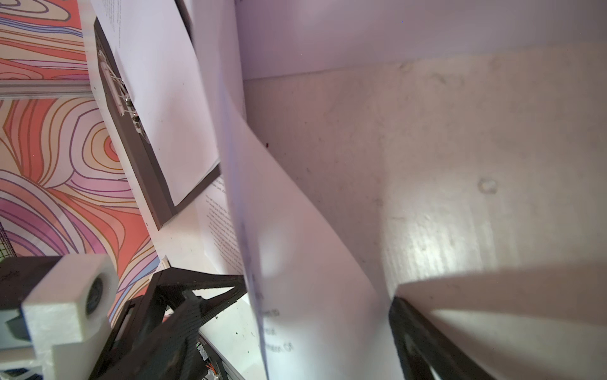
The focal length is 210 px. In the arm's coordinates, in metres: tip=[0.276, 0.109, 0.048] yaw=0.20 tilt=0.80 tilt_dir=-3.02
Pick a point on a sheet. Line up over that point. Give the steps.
Sheet: pixel (144, 29)
Where the gripper would land: (335, 269)
Error right in the image ≈ -0.226 m
Error up in the image ≈ 0.135 m
Image right, in the arm's axes = (cos(yaw), sin(yaw)) = (cos(0.20), sin(0.20)) = (0.980, 0.199)
Image up, in the arm's axes = (-sin(yaw), cos(yaw)) = (-0.199, 0.980)
Move = error right × image right + error up × image up = -0.226 × (0.980, 0.199) + 0.135 × (-0.199, 0.980) = (-0.248, 0.087) m
New position = tip + move = (0.276, 0.109) + (-0.248, 0.087) = (0.028, 0.196) m
Length of the move = √((-0.248)² + 0.087²) = 0.263 m
Lined up already (within 0.02 m)? 0.263 ≥ 0.02, so no
